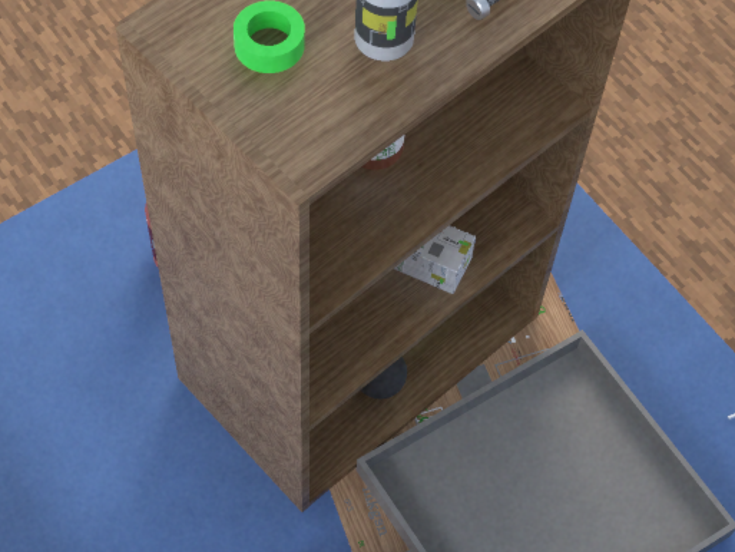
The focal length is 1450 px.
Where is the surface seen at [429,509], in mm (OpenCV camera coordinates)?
(64, 243, 1513)

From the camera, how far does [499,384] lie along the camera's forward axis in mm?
1561

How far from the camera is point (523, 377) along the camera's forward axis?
1589mm

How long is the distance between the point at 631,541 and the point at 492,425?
0.614ft

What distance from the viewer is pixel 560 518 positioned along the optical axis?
1.514 meters

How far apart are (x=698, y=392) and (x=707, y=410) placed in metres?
0.023

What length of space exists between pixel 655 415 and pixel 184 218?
2.046 ft

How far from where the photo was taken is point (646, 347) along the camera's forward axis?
162.2cm

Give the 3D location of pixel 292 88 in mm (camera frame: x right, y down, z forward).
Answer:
(-54, -135, 1045)

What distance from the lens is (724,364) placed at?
161.5 cm

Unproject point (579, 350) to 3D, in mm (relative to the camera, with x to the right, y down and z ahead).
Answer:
(233, 82, 1612)

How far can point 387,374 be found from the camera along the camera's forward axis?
1.523 m

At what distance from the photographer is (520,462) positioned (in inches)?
60.77

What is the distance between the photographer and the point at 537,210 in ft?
4.798

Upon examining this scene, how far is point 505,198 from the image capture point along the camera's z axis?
146.8 cm
